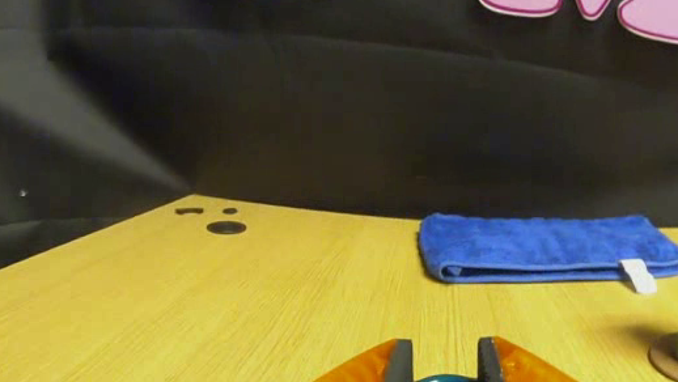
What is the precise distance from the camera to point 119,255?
0.44 m

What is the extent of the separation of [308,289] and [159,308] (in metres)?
0.15

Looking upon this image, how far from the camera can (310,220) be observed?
65.5 cm

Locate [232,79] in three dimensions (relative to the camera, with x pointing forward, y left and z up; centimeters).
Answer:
(61.0, 16.9, 18.3)

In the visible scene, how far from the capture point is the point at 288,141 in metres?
0.64

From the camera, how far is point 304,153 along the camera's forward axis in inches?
25.13

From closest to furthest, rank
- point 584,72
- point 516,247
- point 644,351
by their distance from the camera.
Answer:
point 644,351 → point 516,247 → point 584,72

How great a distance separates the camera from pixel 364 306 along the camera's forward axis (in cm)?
36.7

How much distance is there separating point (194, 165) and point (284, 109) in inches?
8.06

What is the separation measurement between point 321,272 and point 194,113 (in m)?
0.37

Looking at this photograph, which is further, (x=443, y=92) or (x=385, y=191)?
(x=385, y=191)

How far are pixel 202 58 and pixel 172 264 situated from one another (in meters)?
0.36

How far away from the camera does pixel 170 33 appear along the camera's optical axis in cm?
59.4

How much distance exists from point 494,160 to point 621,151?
0.670 ft

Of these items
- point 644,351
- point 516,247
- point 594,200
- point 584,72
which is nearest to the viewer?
point 644,351

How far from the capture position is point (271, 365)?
268 mm

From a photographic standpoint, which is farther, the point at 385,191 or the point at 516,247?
the point at 385,191

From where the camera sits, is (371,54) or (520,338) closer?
(520,338)

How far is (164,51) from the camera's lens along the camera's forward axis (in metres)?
0.61

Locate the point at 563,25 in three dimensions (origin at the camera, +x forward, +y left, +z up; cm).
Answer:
(48.3, -29.9, 26.1)

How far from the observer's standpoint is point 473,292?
1.281 ft

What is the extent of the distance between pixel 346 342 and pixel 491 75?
436 mm

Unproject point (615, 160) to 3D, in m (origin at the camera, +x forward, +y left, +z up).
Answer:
(0.542, -0.415, 0.047)
